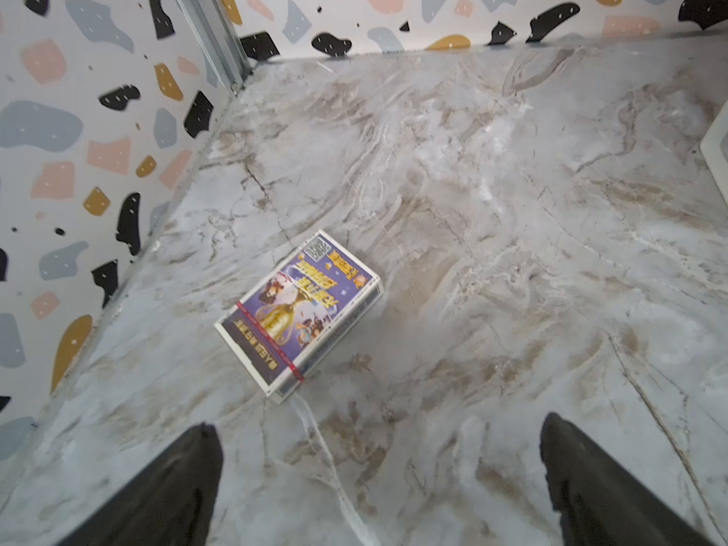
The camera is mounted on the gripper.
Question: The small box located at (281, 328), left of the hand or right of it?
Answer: left

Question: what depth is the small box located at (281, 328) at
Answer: about 8.3 inches

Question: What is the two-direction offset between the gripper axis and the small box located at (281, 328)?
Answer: left: 2.3 inches; down: 2.1 inches

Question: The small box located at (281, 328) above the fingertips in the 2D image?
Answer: yes

